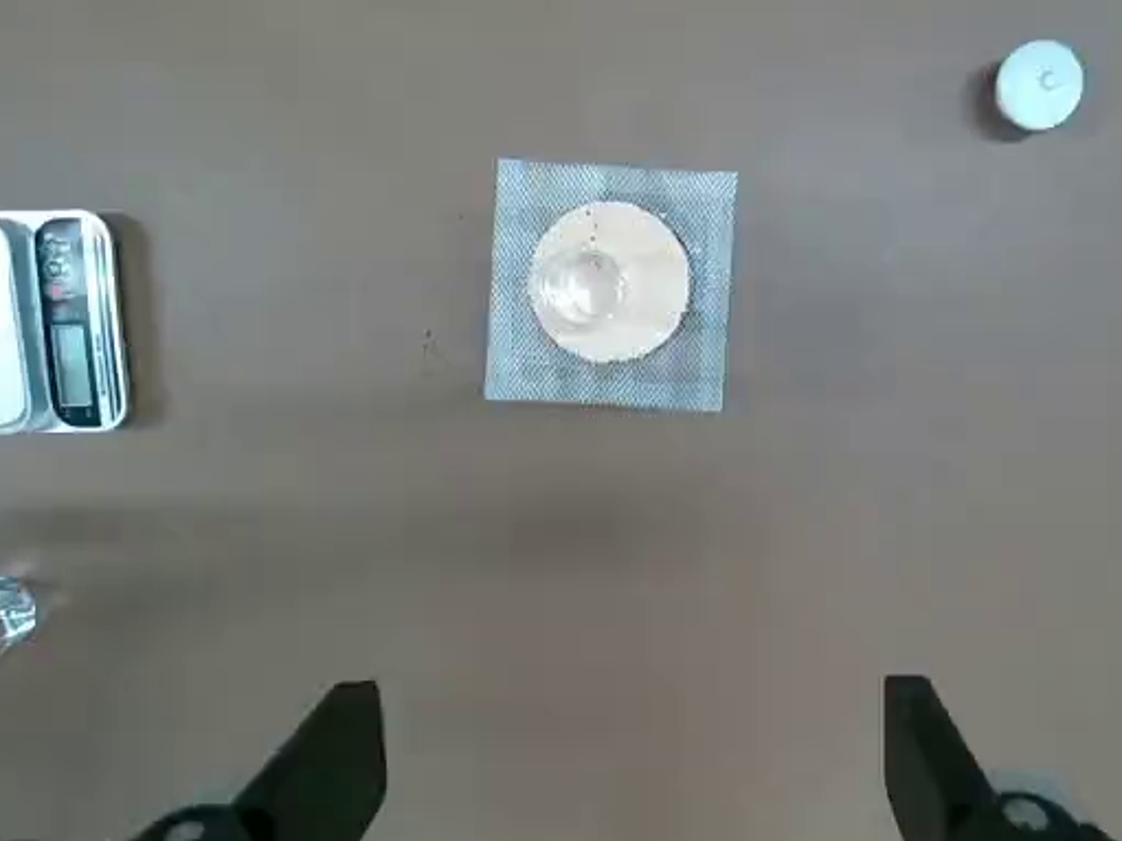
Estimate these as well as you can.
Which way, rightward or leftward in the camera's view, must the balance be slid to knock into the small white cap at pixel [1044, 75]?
Rightward
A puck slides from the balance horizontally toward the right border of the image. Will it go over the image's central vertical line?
Yes
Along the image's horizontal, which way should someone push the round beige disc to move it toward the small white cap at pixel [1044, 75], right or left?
Right
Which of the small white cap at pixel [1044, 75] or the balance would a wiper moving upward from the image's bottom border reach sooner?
The balance
